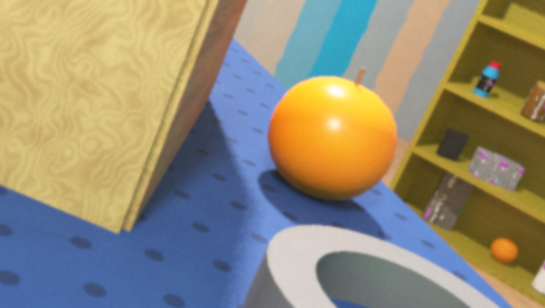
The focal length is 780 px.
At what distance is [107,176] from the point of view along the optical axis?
30.5 cm

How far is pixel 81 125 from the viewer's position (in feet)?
0.981

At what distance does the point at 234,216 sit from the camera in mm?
375

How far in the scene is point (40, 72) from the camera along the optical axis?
294 millimetres

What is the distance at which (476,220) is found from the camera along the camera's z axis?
2463 mm

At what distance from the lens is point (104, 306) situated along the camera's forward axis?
262mm

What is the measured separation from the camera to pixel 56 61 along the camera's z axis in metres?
0.292

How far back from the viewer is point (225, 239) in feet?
1.140
